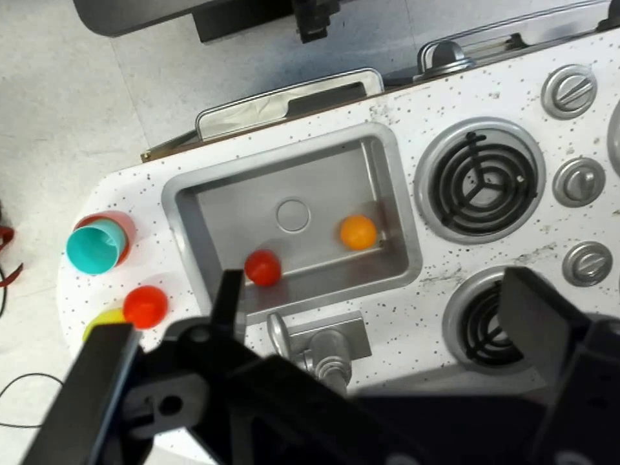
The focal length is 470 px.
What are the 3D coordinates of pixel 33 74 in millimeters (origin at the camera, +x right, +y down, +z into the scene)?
(-580, -331, 975)

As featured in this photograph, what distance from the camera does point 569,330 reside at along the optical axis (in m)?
0.115

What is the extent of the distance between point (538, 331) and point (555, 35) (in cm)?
57.2

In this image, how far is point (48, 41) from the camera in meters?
0.958

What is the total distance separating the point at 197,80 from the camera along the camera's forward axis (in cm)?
99.1

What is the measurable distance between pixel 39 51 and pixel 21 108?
0.417 feet

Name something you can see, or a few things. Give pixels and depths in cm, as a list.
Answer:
- orange ball (358, 233): 54.6 cm
- red ball (263, 267): 55.8 cm

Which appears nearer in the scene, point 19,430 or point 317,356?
point 317,356

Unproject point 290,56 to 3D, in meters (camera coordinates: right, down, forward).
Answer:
(-0.040, -0.366, 0.983)

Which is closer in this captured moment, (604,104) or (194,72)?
(604,104)

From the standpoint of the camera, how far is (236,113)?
1.960ft

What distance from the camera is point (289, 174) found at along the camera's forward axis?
1.839 feet

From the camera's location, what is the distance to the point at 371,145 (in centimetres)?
53.0

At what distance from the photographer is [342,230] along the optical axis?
55.8cm

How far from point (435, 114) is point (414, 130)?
0.026 m

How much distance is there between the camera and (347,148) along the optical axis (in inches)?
21.76

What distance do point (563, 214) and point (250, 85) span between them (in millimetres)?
691

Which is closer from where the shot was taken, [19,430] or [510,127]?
[510,127]
